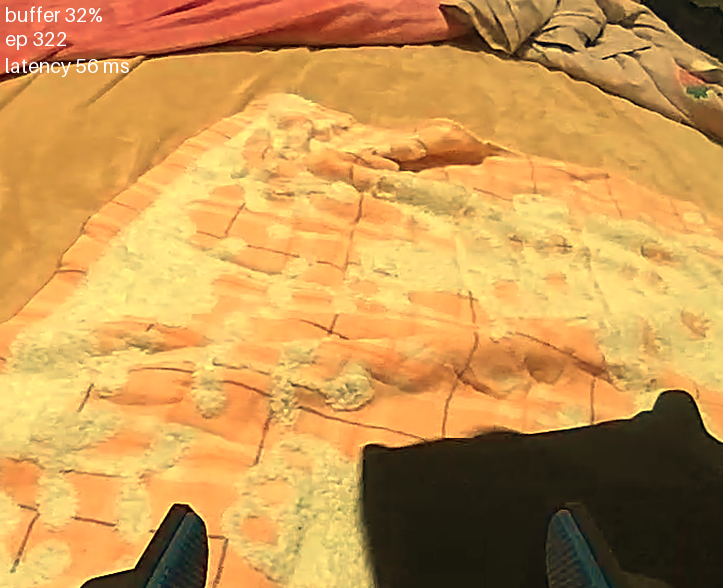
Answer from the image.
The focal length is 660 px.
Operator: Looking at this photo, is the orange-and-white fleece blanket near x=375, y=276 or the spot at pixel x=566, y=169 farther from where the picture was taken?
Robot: the spot at pixel x=566, y=169
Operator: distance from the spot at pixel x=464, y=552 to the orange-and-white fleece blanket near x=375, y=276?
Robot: 19.2 cm
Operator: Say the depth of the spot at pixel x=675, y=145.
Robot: 78.0 cm
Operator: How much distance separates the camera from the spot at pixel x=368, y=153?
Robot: 50.1 cm
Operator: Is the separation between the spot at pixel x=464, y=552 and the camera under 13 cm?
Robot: no
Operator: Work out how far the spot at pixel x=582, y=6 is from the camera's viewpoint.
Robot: 94.8 cm
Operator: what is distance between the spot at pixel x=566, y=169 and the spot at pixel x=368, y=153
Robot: 20.5 cm
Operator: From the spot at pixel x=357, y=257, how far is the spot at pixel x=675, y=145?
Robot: 58.3 cm
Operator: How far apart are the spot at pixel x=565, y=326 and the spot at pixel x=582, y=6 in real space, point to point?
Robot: 79.2 cm
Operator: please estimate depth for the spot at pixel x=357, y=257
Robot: 40.4 cm
